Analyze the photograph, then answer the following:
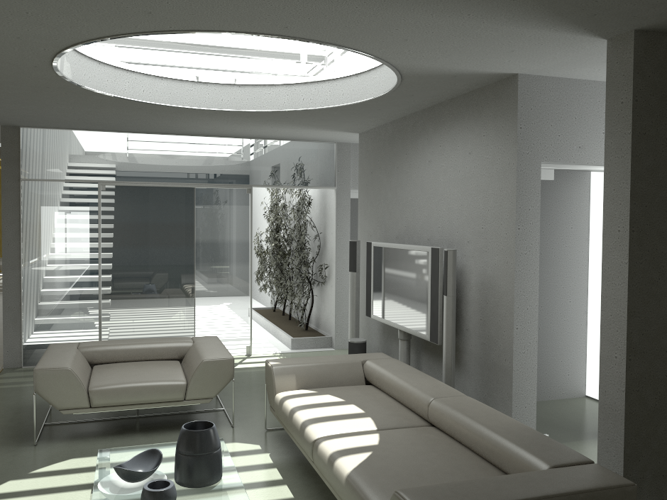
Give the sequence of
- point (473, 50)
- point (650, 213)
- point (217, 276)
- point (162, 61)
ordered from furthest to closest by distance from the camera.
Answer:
point (217, 276) > point (162, 61) > point (473, 50) > point (650, 213)

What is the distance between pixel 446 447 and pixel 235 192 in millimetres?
4939

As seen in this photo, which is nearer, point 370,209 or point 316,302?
point 370,209

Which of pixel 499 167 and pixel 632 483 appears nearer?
pixel 632 483

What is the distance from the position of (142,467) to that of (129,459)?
0.26 meters

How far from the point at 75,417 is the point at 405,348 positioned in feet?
9.55

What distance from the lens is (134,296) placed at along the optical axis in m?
7.39

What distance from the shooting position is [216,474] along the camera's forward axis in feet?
11.5

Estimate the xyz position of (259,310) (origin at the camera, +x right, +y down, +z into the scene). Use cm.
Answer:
(-129, 105, 1099)

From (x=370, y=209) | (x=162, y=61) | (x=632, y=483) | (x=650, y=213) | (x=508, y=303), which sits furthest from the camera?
(x=370, y=209)

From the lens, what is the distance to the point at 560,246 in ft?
15.5

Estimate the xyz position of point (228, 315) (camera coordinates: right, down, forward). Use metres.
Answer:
(-1.30, 0.81, 7.74)

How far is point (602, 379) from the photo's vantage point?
3.60 meters

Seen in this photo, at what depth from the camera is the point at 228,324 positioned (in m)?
7.75

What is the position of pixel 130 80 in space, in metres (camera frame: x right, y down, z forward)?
(-1.72, -1.44, 5.32)

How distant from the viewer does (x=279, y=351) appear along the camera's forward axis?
8048 millimetres

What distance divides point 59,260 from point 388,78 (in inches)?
175

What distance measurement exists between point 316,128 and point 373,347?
250 cm

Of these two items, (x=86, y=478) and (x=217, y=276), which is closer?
(x=86, y=478)

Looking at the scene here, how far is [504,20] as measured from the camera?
3.22m

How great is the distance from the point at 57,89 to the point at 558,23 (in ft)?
12.3

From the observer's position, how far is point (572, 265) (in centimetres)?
476

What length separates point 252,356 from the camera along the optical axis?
777 centimetres
